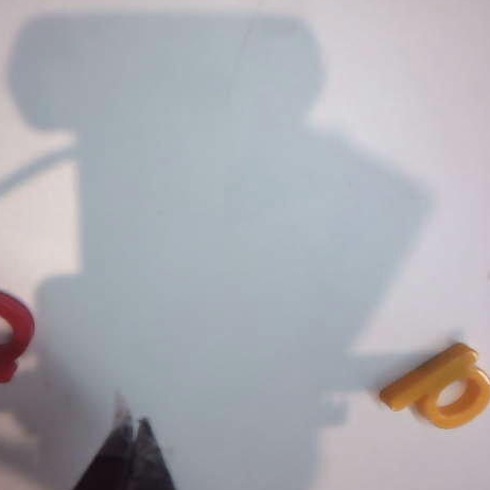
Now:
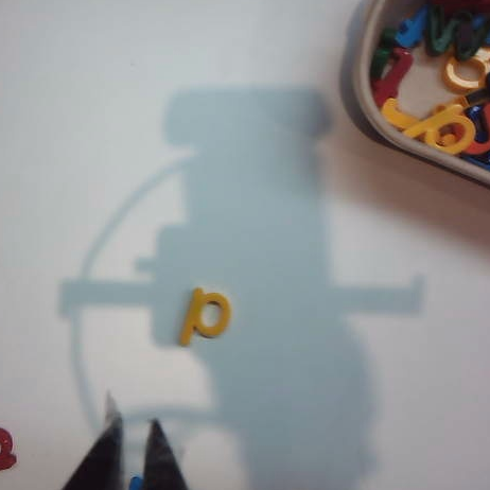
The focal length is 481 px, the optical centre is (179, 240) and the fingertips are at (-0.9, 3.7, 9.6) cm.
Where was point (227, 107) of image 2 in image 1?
out of view
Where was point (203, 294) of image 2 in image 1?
[469, 367]
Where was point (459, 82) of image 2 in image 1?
out of view
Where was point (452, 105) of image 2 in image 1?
out of view
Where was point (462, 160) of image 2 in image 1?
out of view
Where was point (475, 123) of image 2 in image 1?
out of view
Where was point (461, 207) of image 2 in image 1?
out of view
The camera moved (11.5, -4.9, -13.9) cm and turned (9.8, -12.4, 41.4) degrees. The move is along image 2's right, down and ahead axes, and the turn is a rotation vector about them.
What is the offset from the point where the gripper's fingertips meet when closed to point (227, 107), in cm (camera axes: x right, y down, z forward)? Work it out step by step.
Same point in image 1: out of view, so can't triangulate
Depth by eye ≈ 26.5 cm
Right of the camera = (x - centre x) × depth / focal length = (227 - 179) × 26.5 / 481 = 2.6 cm
Down from the camera = (y - centre y) × depth / focal length = (107 - 240) × 26.5 / 481 = -7.3 cm
Offset = (right, down, depth) - fingertips = (2.6, -7.3, 26.5) - (-0.9, 3.7, 9.6) = (3.5, -11.0, 16.9) cm
Would the fingertips close on that exact spot? no
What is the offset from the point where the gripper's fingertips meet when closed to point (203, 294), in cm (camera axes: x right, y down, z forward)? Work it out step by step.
Same point in image 1: (469, 367)
Lens distortion: small
With the camera's turn undone = (469, 367) rotated by (-9.8, 12.4, -41.4) degrees = (684, 164)
Parallax in x = 684 - 203 = 481 px
Pixels from centre = 684 - 179 = 505 px
Depth = (focal length × move right - pixels from centre × move ahead) / parallax = (481 × 11.5 - 505 × (-13.9)) / 481 = (5531.5 - (-7019.5)) / 481 = 12551 / 481 = 26.1 cm
Right of the camera = (x - centre x) × depth / focal length = (203 - 179) × 26.1 / 481 = 1.3 cm
Down from the camera = (y - centre y) × depth / focal length = (294 - 240) × 26.1 / 481 = 2.9 cm
Offset = (right, down, depth) - fingertips = (1.3, 2.9, 26.1) - (-0.9, 3.7, 9.6) = (2.2, -0.8, 16.5) cm
Would the fingertips close on that exact spot? no
